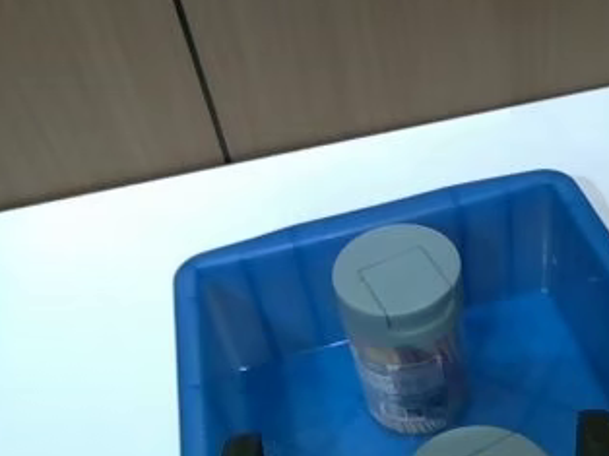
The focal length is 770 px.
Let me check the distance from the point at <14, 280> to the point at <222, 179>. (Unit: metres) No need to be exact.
Approx. 0.14 m.
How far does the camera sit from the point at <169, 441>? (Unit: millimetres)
Approx. 359 mm.
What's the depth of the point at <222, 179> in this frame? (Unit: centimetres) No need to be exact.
Approx. 50 cm.
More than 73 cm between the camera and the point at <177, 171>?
No.
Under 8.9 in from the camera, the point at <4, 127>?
No.
